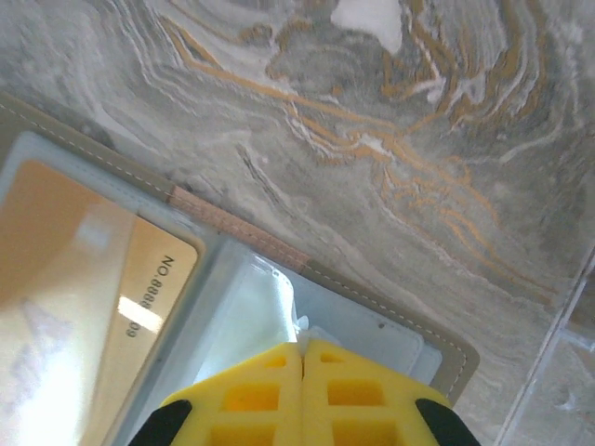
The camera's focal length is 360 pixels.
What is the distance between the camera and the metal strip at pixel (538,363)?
109 millimeters

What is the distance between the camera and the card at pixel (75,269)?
97 millimeters

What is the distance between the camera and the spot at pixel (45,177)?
98 millimeters

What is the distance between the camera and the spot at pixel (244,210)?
107 millimeters

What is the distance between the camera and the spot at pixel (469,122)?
104 millimeters

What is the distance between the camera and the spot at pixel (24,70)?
105 millimeters

